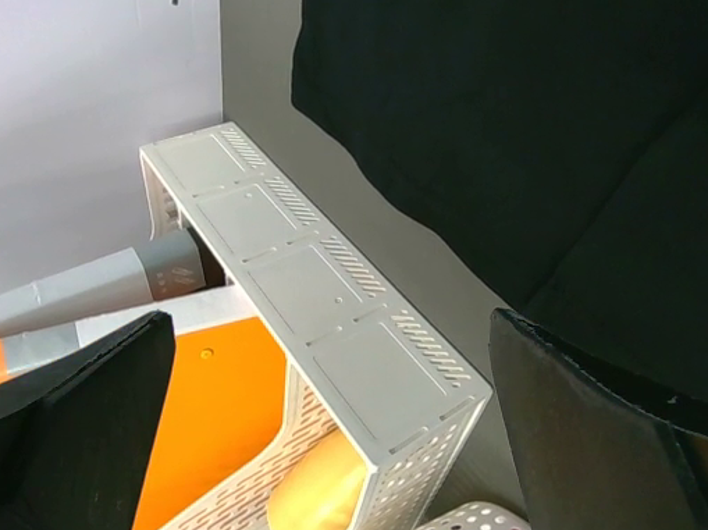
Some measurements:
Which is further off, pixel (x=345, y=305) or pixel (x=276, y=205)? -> pixel (x=276, y=205)
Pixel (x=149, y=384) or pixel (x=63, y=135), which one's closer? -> pixel (x=149, y=384)
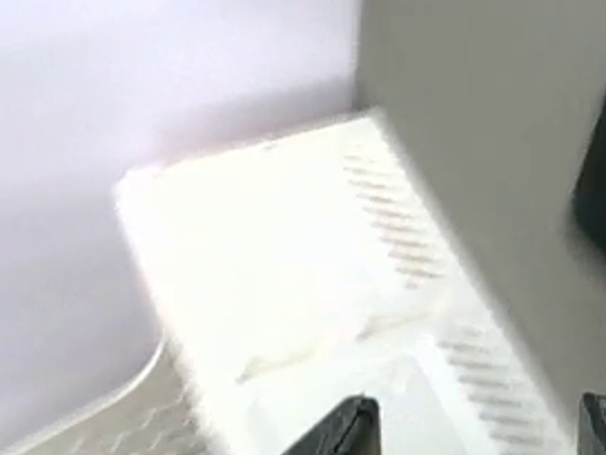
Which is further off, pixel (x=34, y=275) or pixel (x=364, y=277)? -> pixel (x=34, y=275)
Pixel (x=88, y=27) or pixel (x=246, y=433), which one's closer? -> pixel (x=246, y=433)
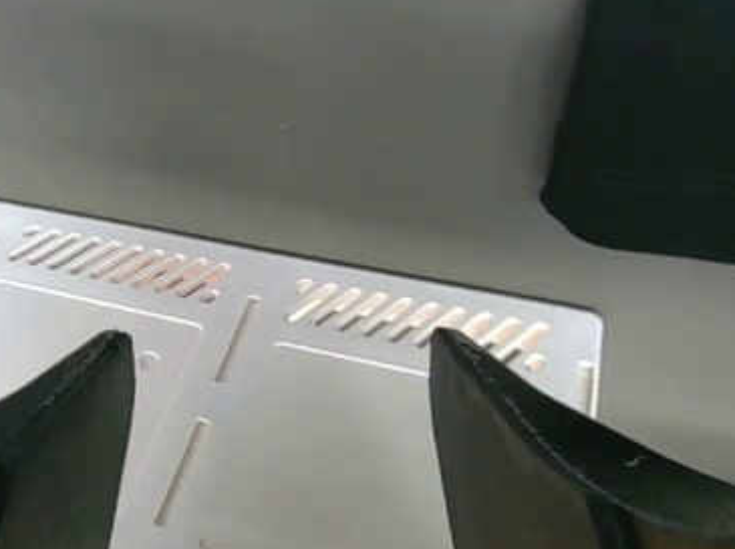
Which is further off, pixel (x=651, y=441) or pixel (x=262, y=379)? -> pixel (x=651, y=441)
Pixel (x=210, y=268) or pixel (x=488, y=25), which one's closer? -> pixel (x=488, y=25)
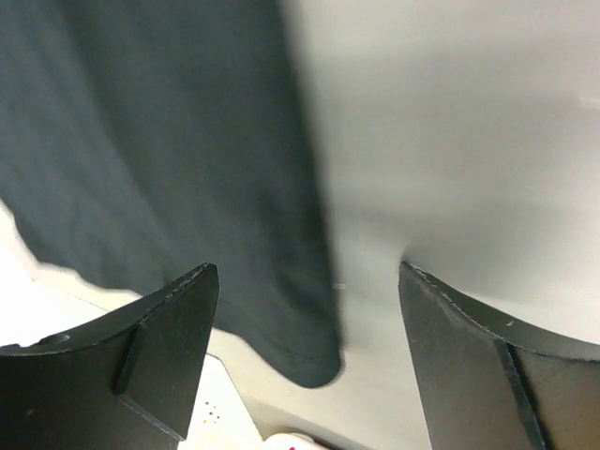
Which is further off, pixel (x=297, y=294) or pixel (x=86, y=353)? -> pixel (x=297, y=294)
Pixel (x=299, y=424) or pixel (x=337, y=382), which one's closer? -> pixel (x=337, y=382)
